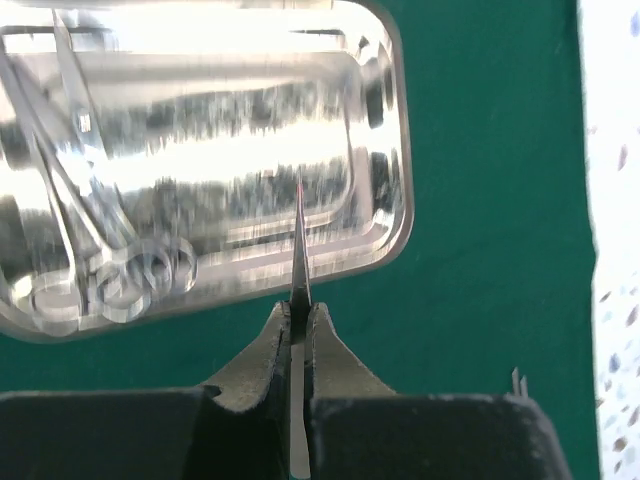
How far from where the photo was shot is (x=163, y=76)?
207mm

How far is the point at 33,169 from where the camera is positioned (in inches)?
7.42

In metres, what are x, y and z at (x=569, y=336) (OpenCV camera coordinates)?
(0.229, 0.088, 0.364)

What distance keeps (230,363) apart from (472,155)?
26.3 cm

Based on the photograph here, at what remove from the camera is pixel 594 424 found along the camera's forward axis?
1.297 ft

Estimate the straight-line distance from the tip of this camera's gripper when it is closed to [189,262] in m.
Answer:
0.10

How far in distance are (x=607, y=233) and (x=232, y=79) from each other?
1.206 feet

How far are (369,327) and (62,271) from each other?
0.618 feet

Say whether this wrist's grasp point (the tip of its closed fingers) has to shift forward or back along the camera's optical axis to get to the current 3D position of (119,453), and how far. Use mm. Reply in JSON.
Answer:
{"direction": "back", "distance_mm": 118}

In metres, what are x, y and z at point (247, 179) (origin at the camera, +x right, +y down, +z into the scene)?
(-0.047, -0.038, 0.231)

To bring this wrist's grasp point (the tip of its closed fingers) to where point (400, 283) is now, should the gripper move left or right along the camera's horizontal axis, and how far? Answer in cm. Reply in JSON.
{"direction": "right", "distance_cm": 6.1}

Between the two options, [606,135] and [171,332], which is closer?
[171,332]

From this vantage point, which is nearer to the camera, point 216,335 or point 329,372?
point 329,372

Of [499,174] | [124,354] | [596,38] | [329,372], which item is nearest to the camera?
[329,372]

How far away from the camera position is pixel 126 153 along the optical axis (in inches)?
8.01

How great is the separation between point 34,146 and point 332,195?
0.16m

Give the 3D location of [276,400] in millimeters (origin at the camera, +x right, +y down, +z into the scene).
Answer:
(-8, 26, 65)

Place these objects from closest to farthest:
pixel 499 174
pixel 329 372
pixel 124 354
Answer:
pixel 329 372 < pixel 124 354 < pixel 499 174

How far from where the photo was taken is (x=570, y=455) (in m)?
0.39

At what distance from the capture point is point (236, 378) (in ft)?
0.26

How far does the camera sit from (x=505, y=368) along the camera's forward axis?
0.34 metres

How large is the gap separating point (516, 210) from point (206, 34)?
262 millimetres

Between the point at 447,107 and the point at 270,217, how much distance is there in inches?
6.05

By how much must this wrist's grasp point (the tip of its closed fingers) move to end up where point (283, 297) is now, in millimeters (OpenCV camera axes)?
(-19, 10, 99)

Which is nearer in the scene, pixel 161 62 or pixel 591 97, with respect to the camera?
pixel 161 62

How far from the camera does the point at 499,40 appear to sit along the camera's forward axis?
0.29 metres

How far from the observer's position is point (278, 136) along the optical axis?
236 millimetres
